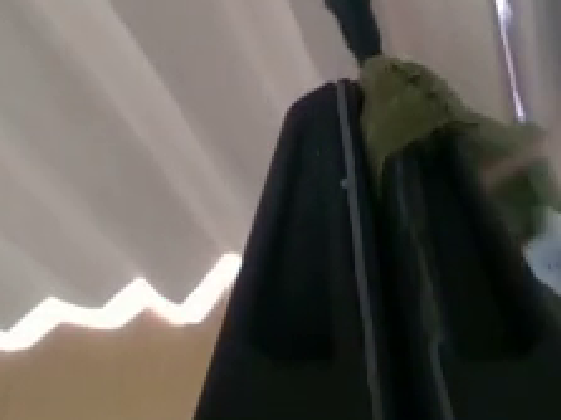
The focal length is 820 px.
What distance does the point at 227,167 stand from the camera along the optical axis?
3.303 ft

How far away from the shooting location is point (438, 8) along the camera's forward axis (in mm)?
810

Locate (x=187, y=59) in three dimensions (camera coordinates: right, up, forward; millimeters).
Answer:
(-97, 160, 846)

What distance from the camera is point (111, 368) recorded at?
53.08 inches

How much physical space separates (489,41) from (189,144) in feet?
1.19

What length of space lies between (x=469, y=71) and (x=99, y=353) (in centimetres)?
79.8

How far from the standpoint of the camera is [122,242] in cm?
113.9

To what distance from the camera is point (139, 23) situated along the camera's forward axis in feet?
2.62

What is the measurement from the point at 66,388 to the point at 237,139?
0.62m

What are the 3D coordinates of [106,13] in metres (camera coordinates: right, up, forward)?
(-0.169, 0.193, 0.787)

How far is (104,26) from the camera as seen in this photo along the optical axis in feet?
2.62

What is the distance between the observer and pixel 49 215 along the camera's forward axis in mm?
1064

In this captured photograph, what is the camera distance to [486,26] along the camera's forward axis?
83.2 cm

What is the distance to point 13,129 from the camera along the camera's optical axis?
91.9 centimetres

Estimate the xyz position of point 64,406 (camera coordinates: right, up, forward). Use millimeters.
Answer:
(-347, -312, 1346)

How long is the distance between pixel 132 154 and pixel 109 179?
0.197 ft
